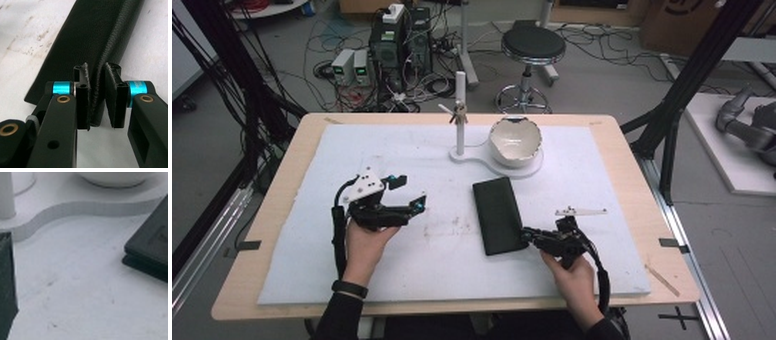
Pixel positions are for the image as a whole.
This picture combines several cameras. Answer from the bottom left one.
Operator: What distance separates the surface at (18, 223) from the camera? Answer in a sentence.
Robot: The scene depth at the surface at (18, 223) is 12 in.
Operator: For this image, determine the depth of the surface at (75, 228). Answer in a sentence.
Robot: Along the camera's viewing axis, the surface at (75, 228) is 13 in out.
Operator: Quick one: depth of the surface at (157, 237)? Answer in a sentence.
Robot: The surface at (157, 237) lies at roughly 11 in from the camera.
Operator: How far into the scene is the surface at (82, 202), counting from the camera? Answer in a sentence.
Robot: The surface at (82, 202) lies at roughly 14 in from the camera.
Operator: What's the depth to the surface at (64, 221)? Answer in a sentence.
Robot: Judging by eye, the surface at (64, 221) is 13 in from the camera.
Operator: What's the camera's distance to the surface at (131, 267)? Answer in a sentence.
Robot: The surface at (131, 267) sits 11 in from the camera.
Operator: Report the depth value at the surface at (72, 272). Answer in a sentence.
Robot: From the viewpoint of this photo, the surface at (72, 272) is 11 in away.
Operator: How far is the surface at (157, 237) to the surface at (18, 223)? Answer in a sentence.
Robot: The direct distance between the surface at (157, 237) and the surface at (18, 223) works out to 5 in.
